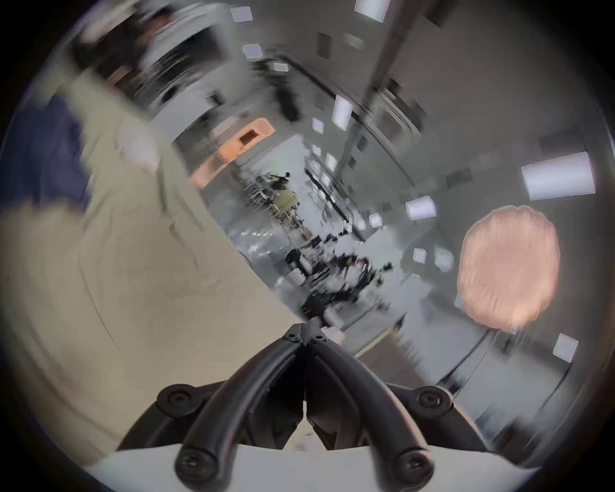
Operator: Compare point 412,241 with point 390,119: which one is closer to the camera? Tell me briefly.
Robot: Between point 412,241 and point 390,119, the one closer to the camera is point 390,119.
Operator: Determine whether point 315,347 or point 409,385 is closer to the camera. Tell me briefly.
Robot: Weighing point 315,347 against point 409,385 for camera distance, the nearer is point 315,347.
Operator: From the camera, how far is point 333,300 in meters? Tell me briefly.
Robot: Measured from the camera, point 333,300 is 2.66 meters away.
